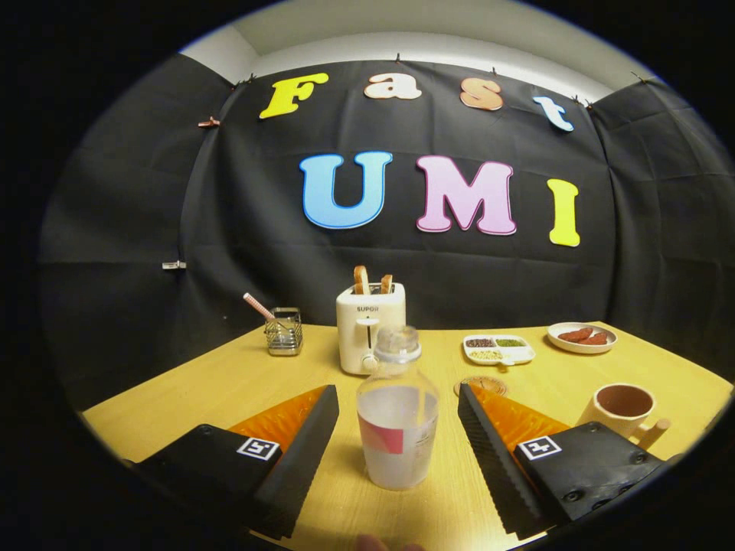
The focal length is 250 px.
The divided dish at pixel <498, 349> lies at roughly 45 cm from the camera.
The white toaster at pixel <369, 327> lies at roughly 39 cm from the camera.
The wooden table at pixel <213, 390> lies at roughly 32 cm from the camera.
